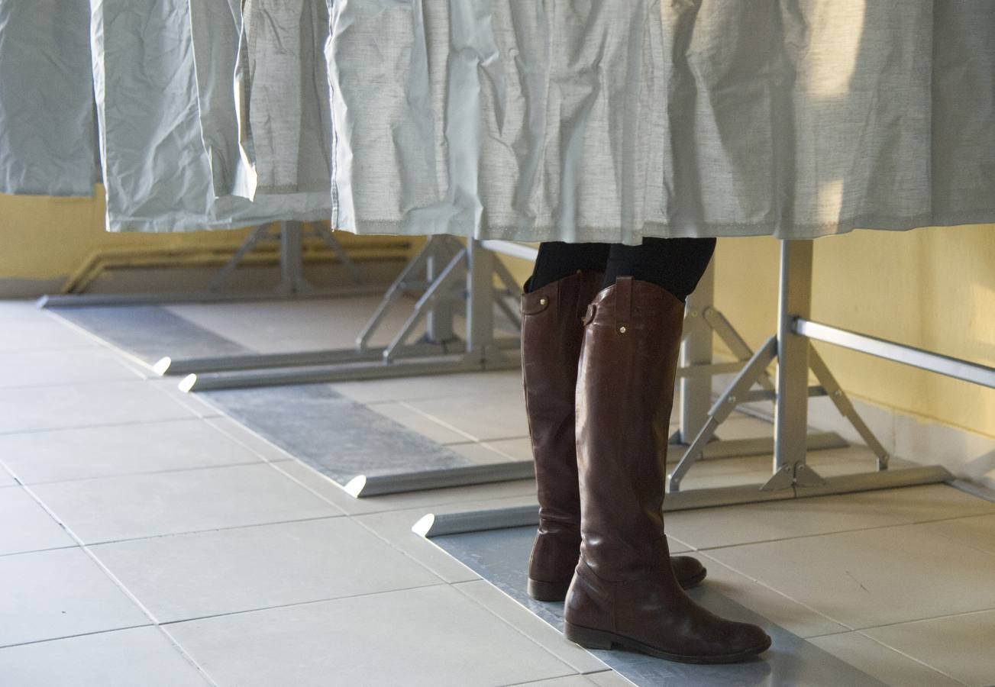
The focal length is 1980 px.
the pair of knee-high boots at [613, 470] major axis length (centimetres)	44
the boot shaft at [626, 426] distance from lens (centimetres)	222
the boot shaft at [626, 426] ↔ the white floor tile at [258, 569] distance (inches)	23
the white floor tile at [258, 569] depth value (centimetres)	254
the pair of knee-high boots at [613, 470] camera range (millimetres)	2223
